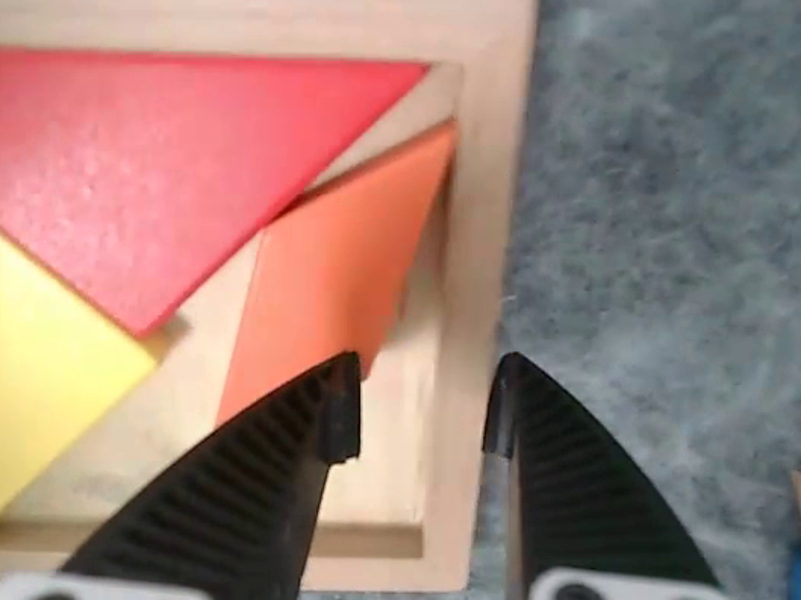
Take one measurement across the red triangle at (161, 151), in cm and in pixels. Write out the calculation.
True size ≈ 4.9 cm
Edges: (155, 327), (165, 54)
Size in the image = sqrt((165 - 155)^2 + (327 - 54)^2) = 273 px
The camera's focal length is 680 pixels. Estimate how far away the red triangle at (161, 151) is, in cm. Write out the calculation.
Depth = focal length * true size / size in the image = 680 * 4.9 / 273 = 12.2 cm
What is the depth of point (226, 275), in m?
0.127
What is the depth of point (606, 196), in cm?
12.1
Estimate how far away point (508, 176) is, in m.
0.113
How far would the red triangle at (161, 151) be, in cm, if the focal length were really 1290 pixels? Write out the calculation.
Depth = focal length * true size / size in the image = 1290 * 4.9 / 273 = 23.2 cm
